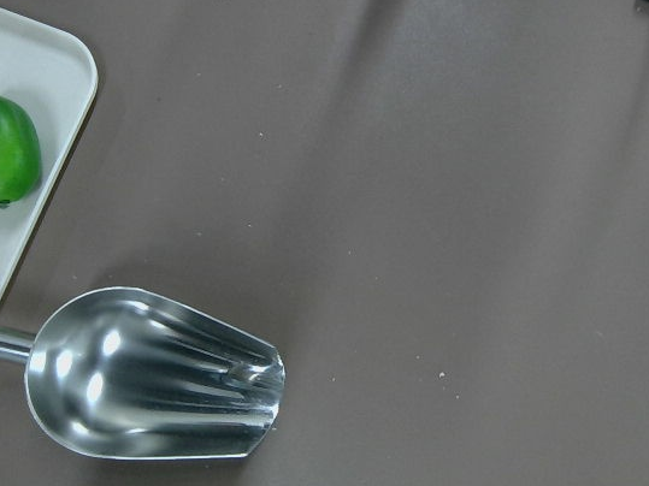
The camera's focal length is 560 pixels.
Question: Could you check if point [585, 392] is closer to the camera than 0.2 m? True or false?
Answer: false

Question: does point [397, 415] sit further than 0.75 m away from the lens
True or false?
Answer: false

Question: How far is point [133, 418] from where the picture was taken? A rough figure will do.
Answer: around 0.34 m

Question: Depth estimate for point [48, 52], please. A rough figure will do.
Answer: around 0.38 m

